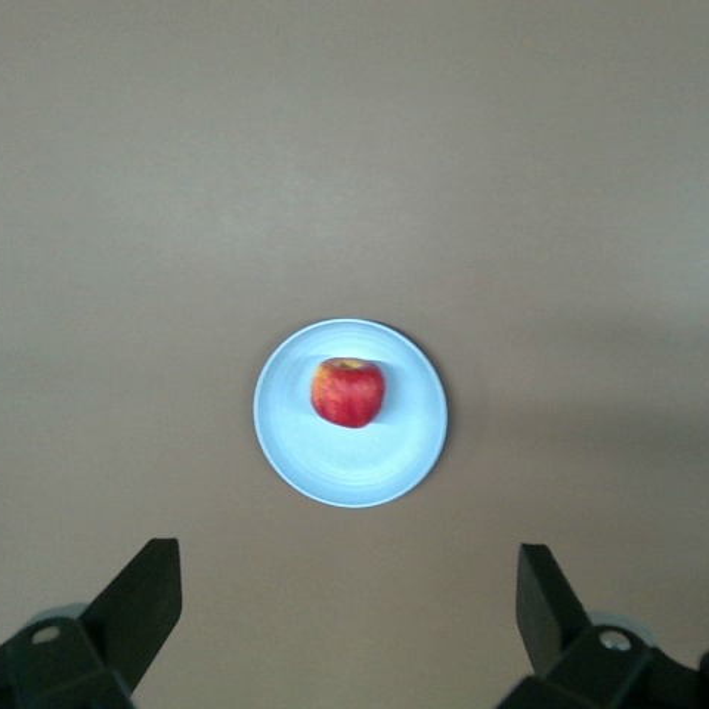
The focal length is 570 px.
claw alignment to the apple at 346,383 - 2.7 cm to the left, 0.8 cm up
the apple at 346,383 distance along gripper axis - 37.5 cm
